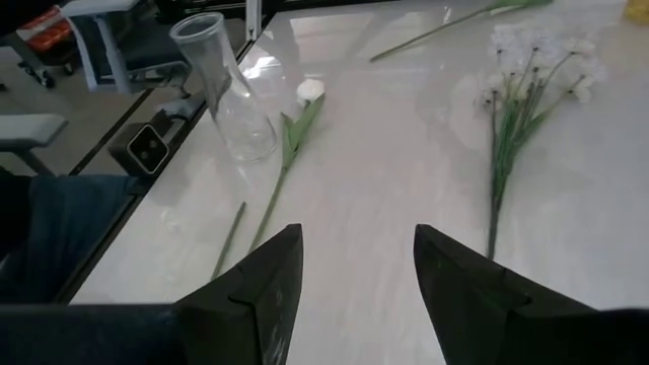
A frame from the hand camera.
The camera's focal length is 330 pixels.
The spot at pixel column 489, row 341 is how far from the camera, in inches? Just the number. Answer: 2.5
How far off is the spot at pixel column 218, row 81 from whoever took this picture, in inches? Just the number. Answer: 11.8
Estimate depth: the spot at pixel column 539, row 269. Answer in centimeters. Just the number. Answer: 23.4
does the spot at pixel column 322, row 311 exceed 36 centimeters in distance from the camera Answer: nope
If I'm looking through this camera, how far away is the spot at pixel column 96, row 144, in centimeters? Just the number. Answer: 202.7
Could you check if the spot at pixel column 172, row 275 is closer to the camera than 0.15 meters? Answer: nope
